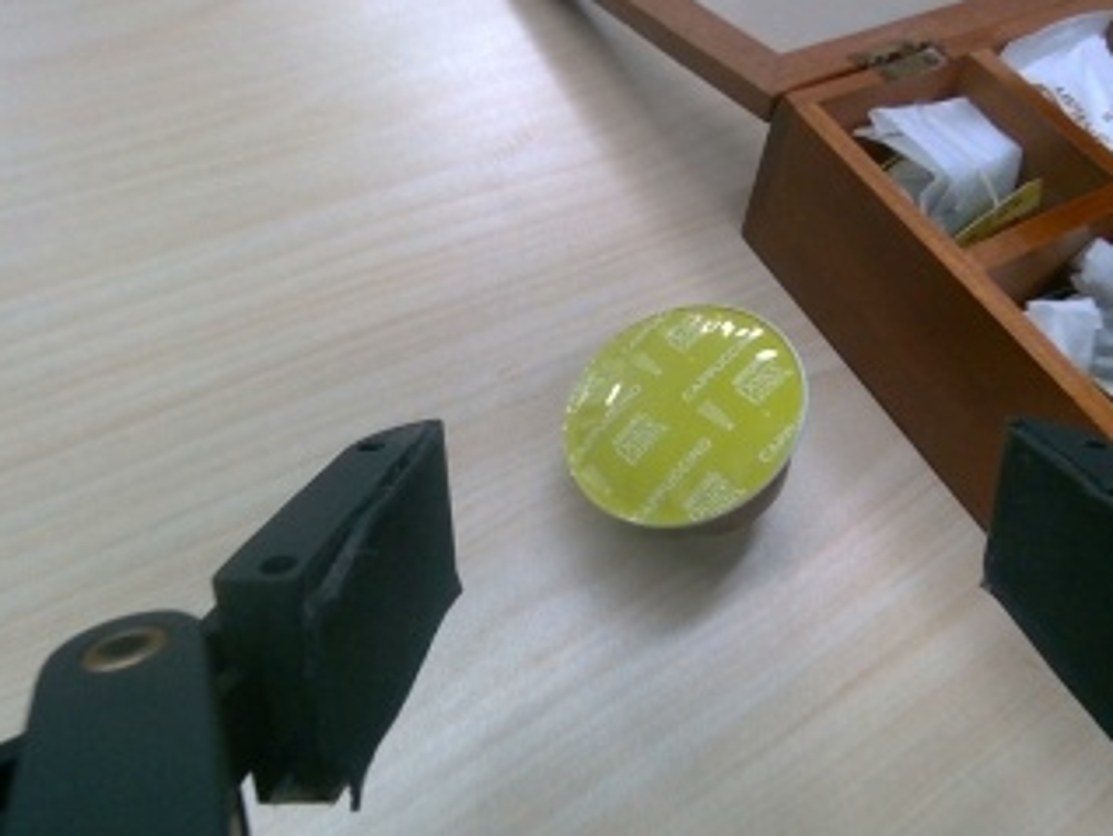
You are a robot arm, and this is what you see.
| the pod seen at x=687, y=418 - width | 52 millimetres. |
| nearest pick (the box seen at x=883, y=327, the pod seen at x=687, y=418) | The pod. |
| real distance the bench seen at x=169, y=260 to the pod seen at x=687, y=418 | 153 millimetres. |
